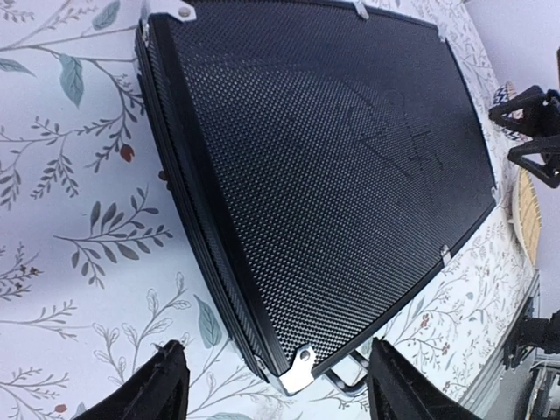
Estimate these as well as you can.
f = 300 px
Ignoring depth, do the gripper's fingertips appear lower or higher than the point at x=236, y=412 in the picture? higher
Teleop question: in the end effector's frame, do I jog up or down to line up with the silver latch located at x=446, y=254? down
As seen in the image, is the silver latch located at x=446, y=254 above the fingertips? yes
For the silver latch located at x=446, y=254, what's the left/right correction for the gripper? 123 mm right
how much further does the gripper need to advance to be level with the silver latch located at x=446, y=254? 96 mm
